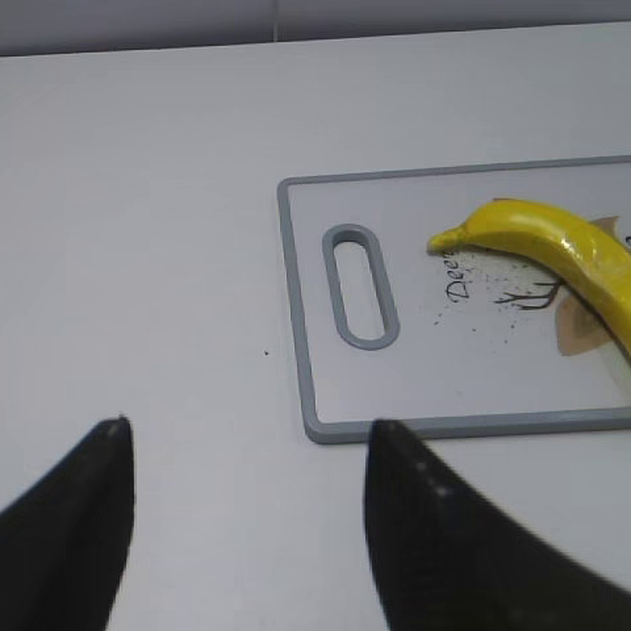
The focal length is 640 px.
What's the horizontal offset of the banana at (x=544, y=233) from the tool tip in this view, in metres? It's 0.19 m right.
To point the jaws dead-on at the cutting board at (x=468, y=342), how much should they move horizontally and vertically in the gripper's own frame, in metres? Move the gripper 0.14 m right and 0.10 m down.
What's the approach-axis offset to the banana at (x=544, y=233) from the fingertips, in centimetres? Approximately 31 cm.
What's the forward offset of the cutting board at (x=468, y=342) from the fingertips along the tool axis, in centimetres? 27 cm ahead.
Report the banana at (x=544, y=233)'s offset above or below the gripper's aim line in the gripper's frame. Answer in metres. The up/down offset of the banana at (x=544, y=233) from the tool axis, in the gripper's own frame, is 0.04 m down.
